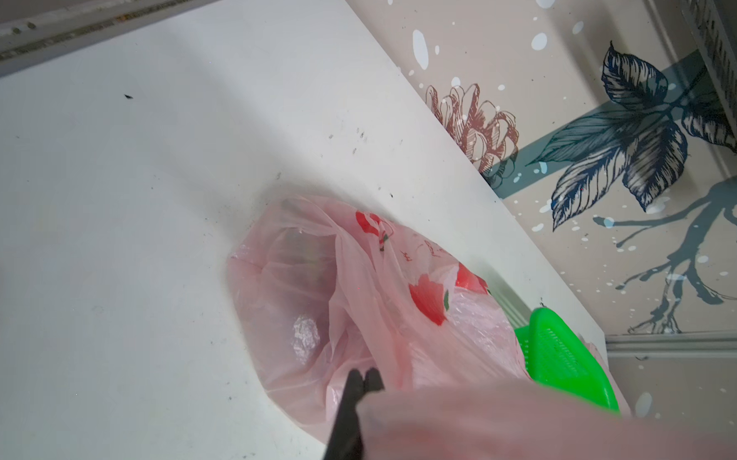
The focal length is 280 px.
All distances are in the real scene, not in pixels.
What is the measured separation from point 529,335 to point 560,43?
43.7 cm

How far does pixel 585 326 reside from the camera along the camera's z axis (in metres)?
0.759

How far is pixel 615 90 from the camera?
1.563 ft

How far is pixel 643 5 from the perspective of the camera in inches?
15.77

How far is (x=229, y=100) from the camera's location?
30.8cm

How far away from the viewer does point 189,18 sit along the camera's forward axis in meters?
0.306

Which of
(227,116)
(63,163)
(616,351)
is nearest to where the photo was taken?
(63,163)

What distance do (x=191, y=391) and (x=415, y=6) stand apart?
60.5 centimetres

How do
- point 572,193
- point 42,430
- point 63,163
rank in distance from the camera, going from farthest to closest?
point 572,193, point 63,163, point 42,430

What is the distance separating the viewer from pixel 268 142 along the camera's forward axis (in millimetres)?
324

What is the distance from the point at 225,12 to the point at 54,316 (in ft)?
1.128

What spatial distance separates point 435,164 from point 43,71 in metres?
0.503

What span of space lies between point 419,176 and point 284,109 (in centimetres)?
24.8

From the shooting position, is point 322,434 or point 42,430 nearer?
point 42,430

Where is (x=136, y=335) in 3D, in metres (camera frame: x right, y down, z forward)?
(-0.174, 0.073, 0.208)

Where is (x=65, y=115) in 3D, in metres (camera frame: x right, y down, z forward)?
(-0.242, -0.086, 0.215)

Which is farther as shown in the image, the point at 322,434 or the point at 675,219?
the point at 675,219

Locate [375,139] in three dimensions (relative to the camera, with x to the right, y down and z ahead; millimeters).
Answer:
(10, -136, 446)

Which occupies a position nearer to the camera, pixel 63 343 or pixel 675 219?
pixel 63 343

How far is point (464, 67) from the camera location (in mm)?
532

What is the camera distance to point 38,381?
0.173 metres

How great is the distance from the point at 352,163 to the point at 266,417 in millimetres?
295

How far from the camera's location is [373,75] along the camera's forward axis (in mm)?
495
